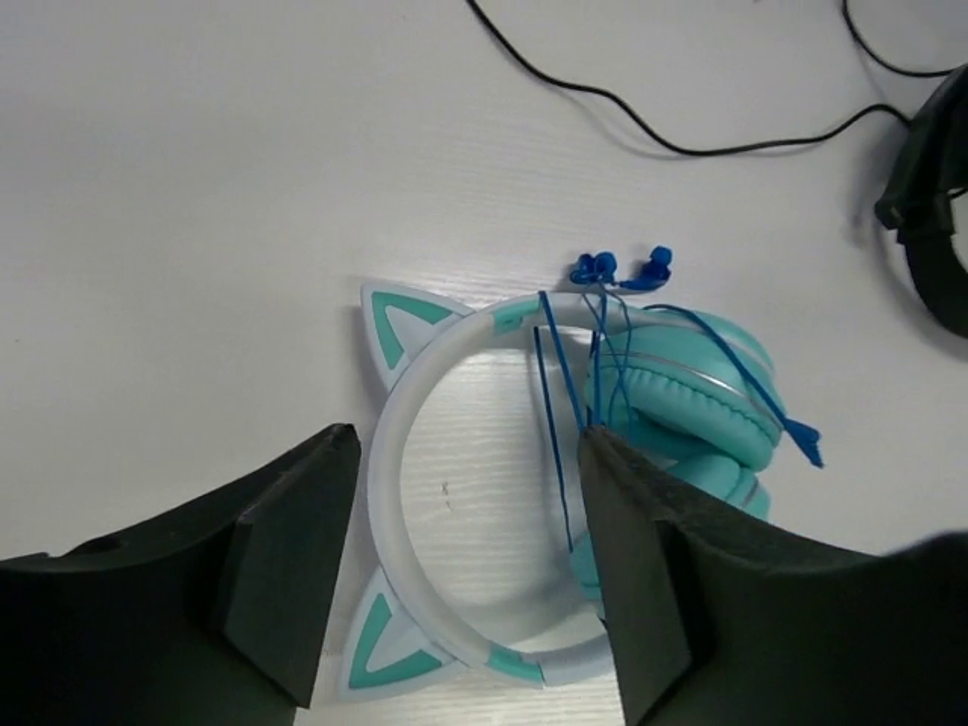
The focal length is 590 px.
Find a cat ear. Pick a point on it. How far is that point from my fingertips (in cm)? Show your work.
Where the fingertips would meet: at (465, 436), depth ≈ 14.9 cm
Cat ear: at (404, 318), depth ≈ 26.6 cm
Forward = object depth - fingertip depth = 26.6 - 14.9 = 11.7 cm
Right of the fingertips ≈ -3.2 cm
Down from the fingertips ≈ -4.0 cm
Straight-line distance = √(forward² + right² + down²) = √(11.7² + (-3.2)² + (-4.0)²) = 12.8 cm
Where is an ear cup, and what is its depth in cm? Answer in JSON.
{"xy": [690, 407], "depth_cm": 23.8}
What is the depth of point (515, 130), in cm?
32.4
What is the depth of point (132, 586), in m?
0.059
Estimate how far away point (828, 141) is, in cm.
38.3
